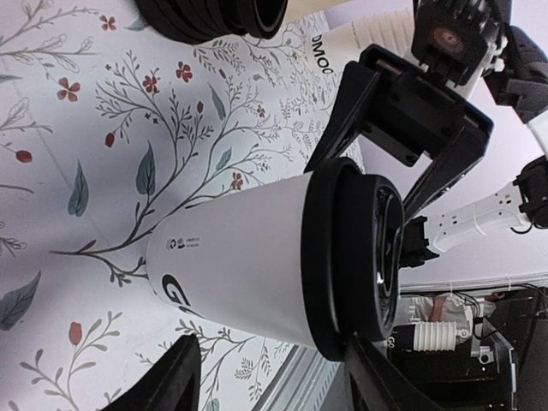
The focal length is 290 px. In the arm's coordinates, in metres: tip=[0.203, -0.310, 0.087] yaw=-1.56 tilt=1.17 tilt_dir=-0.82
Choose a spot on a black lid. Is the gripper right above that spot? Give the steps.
Black lid: pixel (353, 216)
Going straight down, the gripper lands at: (131, 316)
Error right in the image ≈ 0.001 m
Error up in the image ≈ 0.045 m
Image right, in the arm's axes = (cos(yaw), sin(yaw)) = (cos(-1.56), sin(-1.56)) = (0.011, -1.000)
Image up, in the arm's axes = (-sin(yaw), cos(yaw)) = (1.000, 0.011)
Move = error right × image right + error up × image up = 0.001 × (0.011, -1.000) + 0.045 × (1.000, 0.011) = (0.045, -0.001) m
New position = tip + move = (0.203, -0.310) + (0.045, -0.001) = (0.248, -0.311) m
Length of the move = √(0.045² + (-0.001)²) = 0.045 m
Lined up (within 0.02 m)? 0.045 ≥ 0.02, so no
